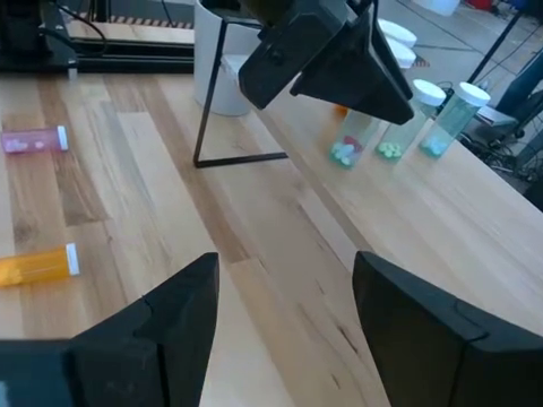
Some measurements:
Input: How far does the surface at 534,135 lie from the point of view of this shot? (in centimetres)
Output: Maybe 291.4 centimetres.
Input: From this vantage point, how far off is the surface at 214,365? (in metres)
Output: The depth is 0.295 metres.
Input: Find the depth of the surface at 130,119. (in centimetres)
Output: Maybe 47.9 centimetres.
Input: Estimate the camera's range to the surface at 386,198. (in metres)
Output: 0.275 metres from the camera.
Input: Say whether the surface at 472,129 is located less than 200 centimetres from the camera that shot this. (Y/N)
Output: N
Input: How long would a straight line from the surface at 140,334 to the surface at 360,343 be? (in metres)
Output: ~0.330 metres
